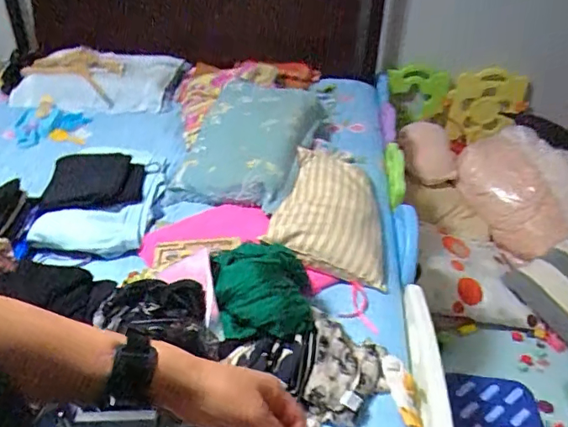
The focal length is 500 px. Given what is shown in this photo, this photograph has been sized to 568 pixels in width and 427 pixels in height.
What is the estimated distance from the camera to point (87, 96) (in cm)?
207.9

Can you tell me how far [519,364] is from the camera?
5.617ft

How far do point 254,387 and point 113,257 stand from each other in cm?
92.7

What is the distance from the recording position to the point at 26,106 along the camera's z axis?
6.714ft

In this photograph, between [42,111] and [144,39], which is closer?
[42,111]

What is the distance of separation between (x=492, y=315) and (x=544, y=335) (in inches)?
7.17

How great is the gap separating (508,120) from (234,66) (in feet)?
4.729

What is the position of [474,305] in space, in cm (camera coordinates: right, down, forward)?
(67.9, 32.8, 177.1)

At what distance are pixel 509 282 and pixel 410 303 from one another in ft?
2.749

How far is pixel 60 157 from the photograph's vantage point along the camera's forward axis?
1.767 m

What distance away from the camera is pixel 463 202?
81.11 inches

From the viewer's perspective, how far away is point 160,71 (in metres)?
2.137

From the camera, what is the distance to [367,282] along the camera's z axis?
1.231 m

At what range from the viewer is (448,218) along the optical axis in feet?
6.802

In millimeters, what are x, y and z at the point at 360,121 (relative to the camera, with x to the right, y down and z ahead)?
(279, -338, 1821)

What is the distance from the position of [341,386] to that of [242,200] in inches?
27.52

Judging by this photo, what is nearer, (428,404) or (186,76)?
(428,404)

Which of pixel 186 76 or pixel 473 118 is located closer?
pixel 186 76

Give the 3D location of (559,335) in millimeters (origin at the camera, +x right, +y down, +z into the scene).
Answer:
(964, 428, 1739)

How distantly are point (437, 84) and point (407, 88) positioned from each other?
0.763ft

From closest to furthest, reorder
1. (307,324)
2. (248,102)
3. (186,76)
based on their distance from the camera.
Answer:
(307,324)
(248,102)
(186,76)

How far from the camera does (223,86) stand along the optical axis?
79.19 inches

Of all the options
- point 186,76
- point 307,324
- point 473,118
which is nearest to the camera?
point 307,324
